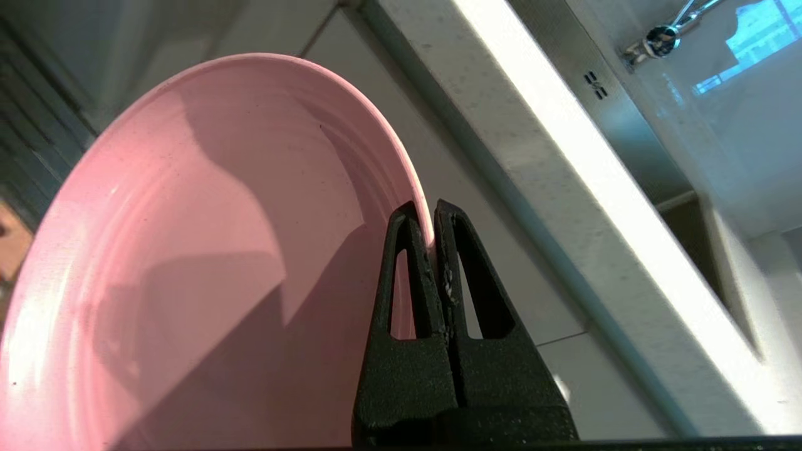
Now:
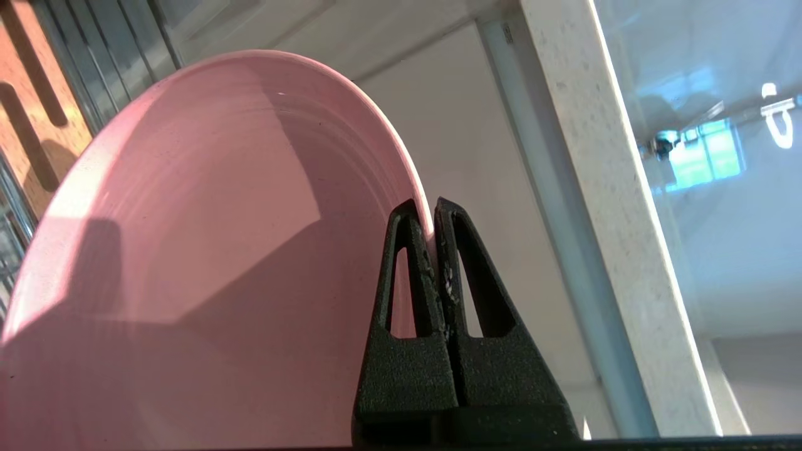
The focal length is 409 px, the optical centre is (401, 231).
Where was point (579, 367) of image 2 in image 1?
[556, 315]
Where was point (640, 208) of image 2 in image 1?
[543, 149]
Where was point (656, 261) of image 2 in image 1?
[580, 196]
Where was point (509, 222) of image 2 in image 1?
[439, 195]
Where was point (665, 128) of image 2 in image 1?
[651, 23]
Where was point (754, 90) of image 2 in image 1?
out of view
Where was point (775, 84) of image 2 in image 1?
out of view
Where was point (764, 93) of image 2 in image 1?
out of view
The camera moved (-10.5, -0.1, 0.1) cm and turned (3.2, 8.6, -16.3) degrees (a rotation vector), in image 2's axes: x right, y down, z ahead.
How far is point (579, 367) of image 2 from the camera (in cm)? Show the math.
Match in image 1: (556, 315)
Lens distortion: small
With the camera's turn undone = (556, 315) rotated by (-3.2, -8.6, 16.3) degrees = (460, 366)
Disparity in x = 460 − 579 = -119 px
Pixels from centre = 460 − 401 = 59 px
Depth = (focal length × move right − pixels from centre × move ahead) ÷ disparity = (409 × (-10.5) − 59 × 0.1) ÷ (-119) = (-4294.5 − 5.9) ÷ (-119) = -4300.4 ÷ (-119) = 36.1 cm
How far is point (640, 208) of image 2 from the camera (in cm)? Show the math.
Match in image 1: (543, 149)
Lens distortion: small
With the camera's turn undone = (543, 149) rotated by (-3.2, -8.6, 16.3) degrees = (490, 208)
Disparity in x = 490 − 640 = -150 px
Pixels from centre = 490 − 401 = 89 px
Depth = (focal length × move right − pixels from centre × move ahead) ÷ disparity = (409 × (-10.5) − 89 × 0.1) ÷ (-150) = (-4294.5 − 8.9) ÷ (-150) = -4303.4 ÷ (-150) = 28.7 cm
